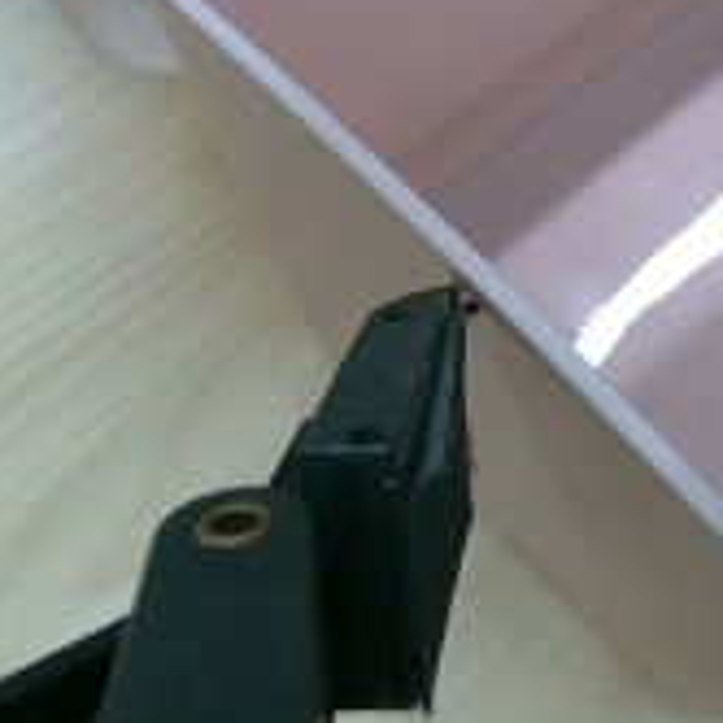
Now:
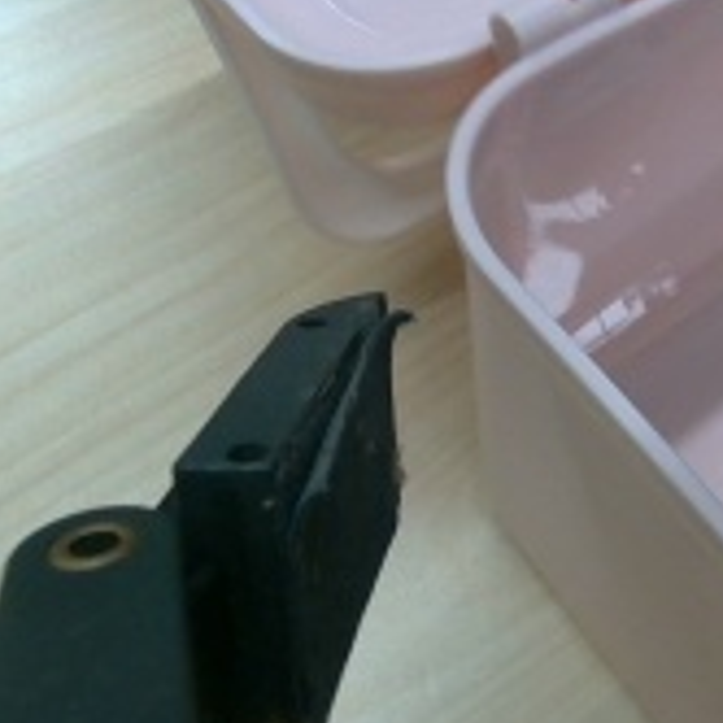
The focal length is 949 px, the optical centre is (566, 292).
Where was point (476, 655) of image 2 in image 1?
hidden
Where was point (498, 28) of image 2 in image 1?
out of view
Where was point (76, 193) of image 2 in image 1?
out of view
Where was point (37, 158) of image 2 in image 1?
out of view
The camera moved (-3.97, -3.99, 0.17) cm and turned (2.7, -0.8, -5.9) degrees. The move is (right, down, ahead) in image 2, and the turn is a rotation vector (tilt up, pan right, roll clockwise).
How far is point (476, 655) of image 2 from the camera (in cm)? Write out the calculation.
Same point in image 1: hidden, so can't triangulate
Depth: about 21.9 cm
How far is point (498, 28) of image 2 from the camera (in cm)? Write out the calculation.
Same point in image 1: out of view, so can't triangulate
Depth: about 14.4 cm
